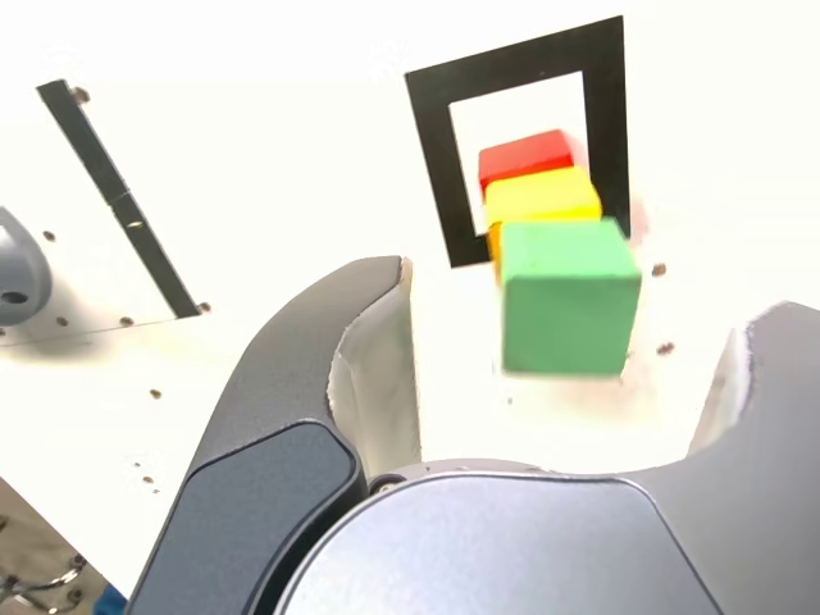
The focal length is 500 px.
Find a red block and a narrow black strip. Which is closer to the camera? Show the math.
Red block: pixel (540, 153), depth ≈ 21.8 cm
Narrow black strip: pixel (55, 92), depth ≈ 26.1 cm
Compare the depths: 21.8 < 26.1
Answer: red block
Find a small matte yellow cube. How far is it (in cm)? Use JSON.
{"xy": [561, 192], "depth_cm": 19.0}
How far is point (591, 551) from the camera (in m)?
0.05
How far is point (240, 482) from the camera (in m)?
0.07
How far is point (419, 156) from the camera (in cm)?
25.5
